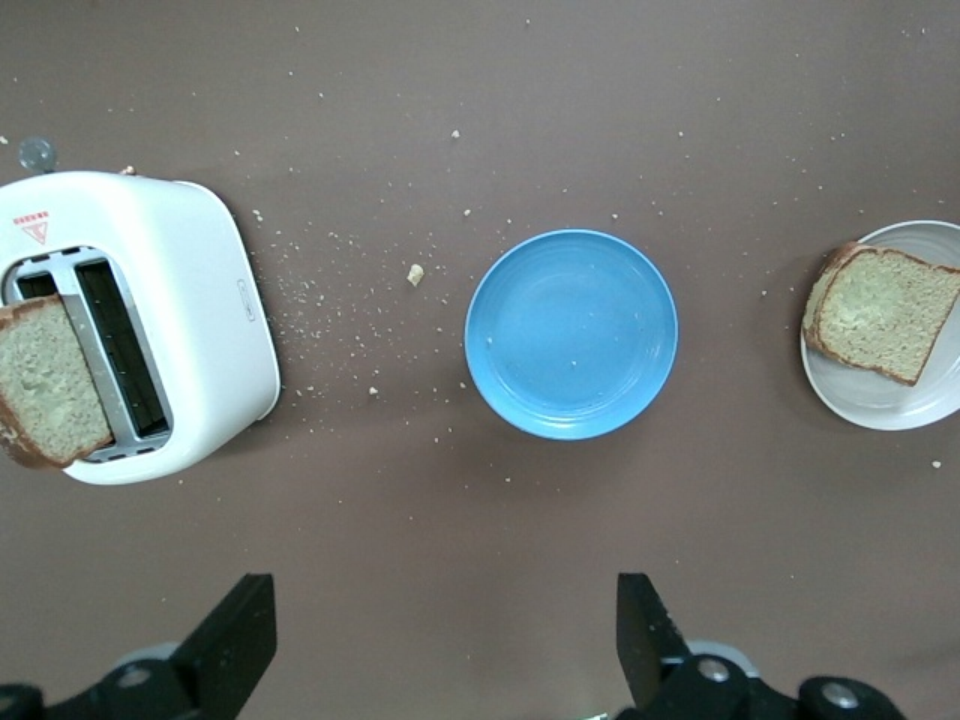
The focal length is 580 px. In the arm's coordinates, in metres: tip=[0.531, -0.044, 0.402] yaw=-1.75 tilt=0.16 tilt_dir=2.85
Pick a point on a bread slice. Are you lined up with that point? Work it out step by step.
Bread slice: pixel (51, 411)
Going straight down, the gripper lands at: (480, 330)
Offset right in the image ≈ -0.273 m
Offset up in the image ≈ -0.012 m
Image right, in the arm's axes = (cos(yaw), sin(yaw)) = (cos(-1.75), sin(-1.75)) = (-0.178, -0.984)
Image up, in the arm's axes = (-sin(yaw), cos(yaw)) = (0.984, -0.178)
Move = offset right × image right + offset up × image up = -0.273 × (-0.178, -0.984) + (-0.012) × (0.984, -0.178) = (0.037, 0.271) m
Target = tip + move = (0.531, -0.044) + (0.037, 0.271) = (0.568, 0.227) m
Length of the move = √(0.037² + 0.271²) = 0.274 m
Lined up (within 0.02 m)? 0.274 ≥ 0.02, so no
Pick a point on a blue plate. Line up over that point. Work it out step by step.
Blue plate: pixel (572, 315)
Going straight down, the gripper lands at: (480, 330)
Offset right in the image ≈ 0.087 m
Offset up in the image ≈ 0.011 m
Image right, in the arm's axes = (cos(yaw), sin(yaw)) = (cos(-1.75), sin(-1.75)) = (-0.178, -0.984)
Image up, in the arm's axes = (-sin(yaw), cos(yaw)) = (0.984, -0.178)
Move = offset right × image right + offset up × image up = 0.087 × (-0.178, -0.984) + 0.011 × (0.984, -0.178) = (-0.005, -0.088) m
Target = tip + move = (0.531, -0.044) + (-0.005, -0.088) = (0.526, -0.132) m
Length of the move = √((-0.005)² + (-0.088)²) = 0.088 m
Lined up before the move (within 0.02 m)? 0.088 ≥ 0.02, so no
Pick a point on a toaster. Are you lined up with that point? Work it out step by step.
Toaster: pixel (144, 261)
Going straight down, the gripper lands at: (480, 330)
Offset right in the image ≈ -0.224 m
Offset up in the image ≈ 0.079 m
Image right, in the arm's axes = (cos(yaw), sin(yaw)) = (cos(-1.75), sin(-1.75)) = (-0.178, -0.984)
Image up, in the arm's axes = (-sin(yaw), cos(yaw)) = (0.984, -0.178)
Move = offset right × image right + offset up × image up = -0.224 × (-0.178, -0.984) + 0.079 × (0.984, -0.178) = (0.118, 0.206) m
Target = tip + move = (0.531, -0.044) + (0.118, 0.206) = (0.649, 0.162) m
Length of the move = √(0.118² + 0.206²) = 0.237 m
Lined up (within 0.02 m)? 0.237 ≥ 0.02, so no
